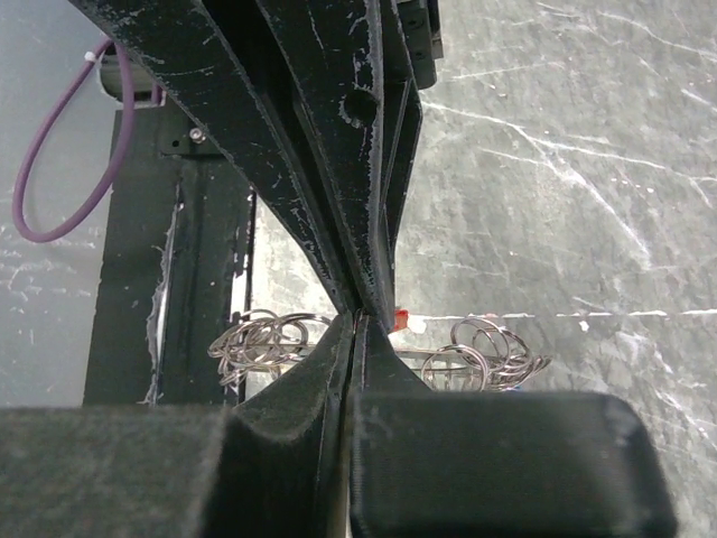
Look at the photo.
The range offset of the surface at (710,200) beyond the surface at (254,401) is 29.2 cm.
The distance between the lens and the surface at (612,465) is 3.0 cm.
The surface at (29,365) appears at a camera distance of 37.8 cm.
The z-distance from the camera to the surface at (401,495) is 3.0 cm.
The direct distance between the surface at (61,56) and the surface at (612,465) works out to 55.5 cm.
